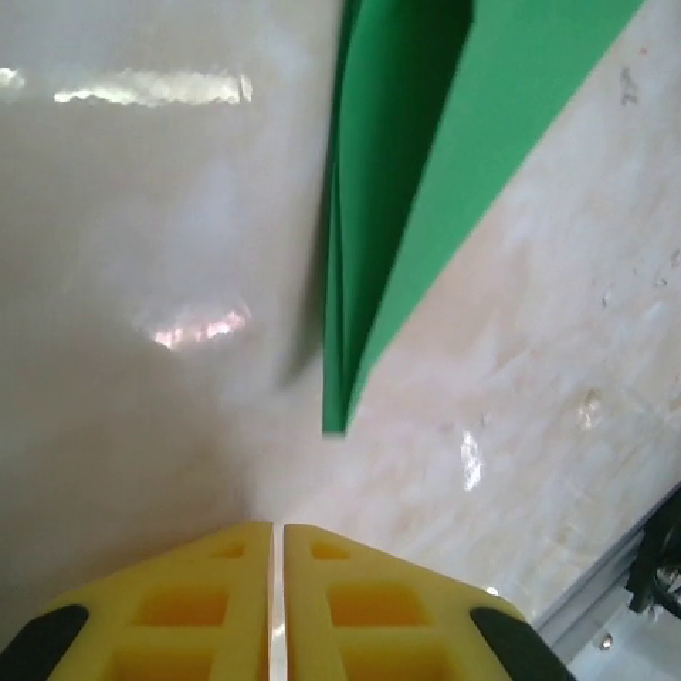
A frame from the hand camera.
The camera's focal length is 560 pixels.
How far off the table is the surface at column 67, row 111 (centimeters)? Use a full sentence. The surface at column 67, row 111 is 0.0 centimetres above the table.
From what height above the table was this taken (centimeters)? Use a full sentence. The camera is 6.3 centimetres above the table.
